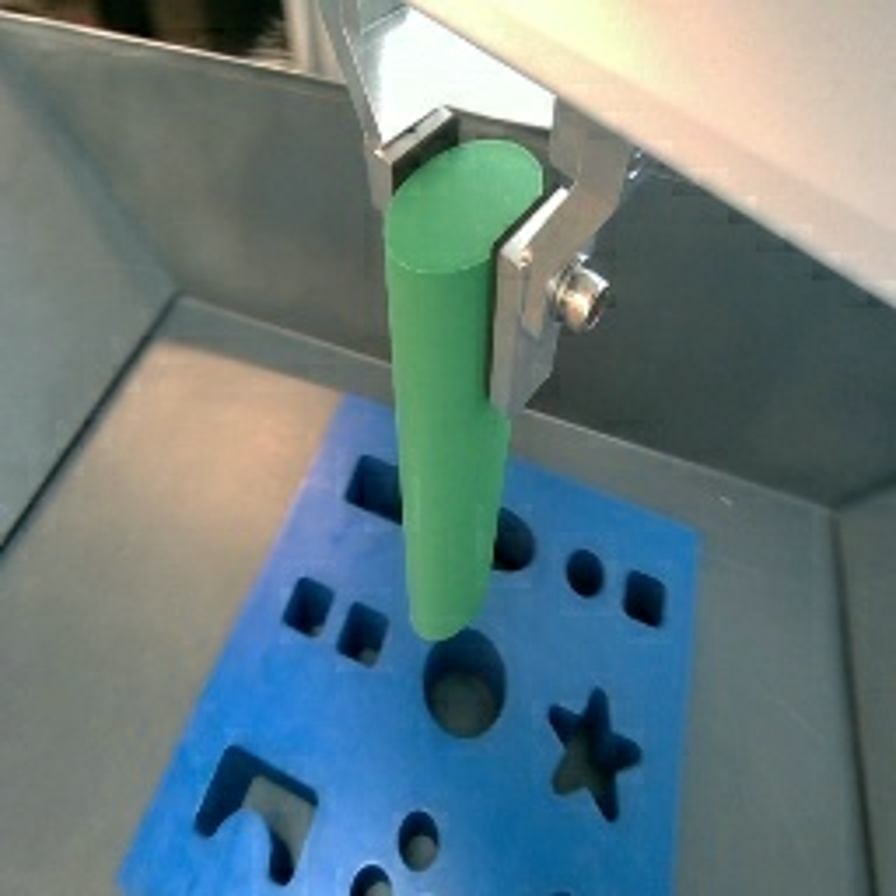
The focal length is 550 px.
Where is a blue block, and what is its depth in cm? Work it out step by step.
Pixel: (327, 747)
Edge pixels: (229, 646), (683, 680)
Span in the image = √((683 - 229)² + (680 - 646)²) = 455 px
True span ≈ 23.5 cm
Distance from the camera = focal length · true span / span in the image = 550 · 23.5 / 455 = 28.4 cm
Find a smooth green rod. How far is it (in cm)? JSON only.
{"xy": [442, 229], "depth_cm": 11.6}
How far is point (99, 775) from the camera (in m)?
0.301
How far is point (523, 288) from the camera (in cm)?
11.1
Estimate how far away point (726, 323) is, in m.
0.351
